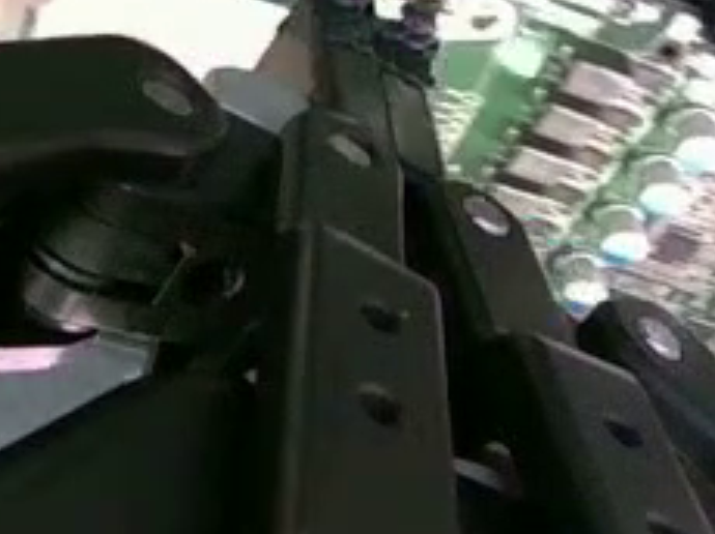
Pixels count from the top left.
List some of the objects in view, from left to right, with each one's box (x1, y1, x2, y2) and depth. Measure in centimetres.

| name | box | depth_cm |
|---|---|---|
| cylindrical capacitor | [550, 248, 609, 314] | 23.8 |
| cylindrical capacitor | [591, 205, 650, 267] | 22.9 |
| cylindrical capacitor | [634, 155, 693, 220] | 22.0 |

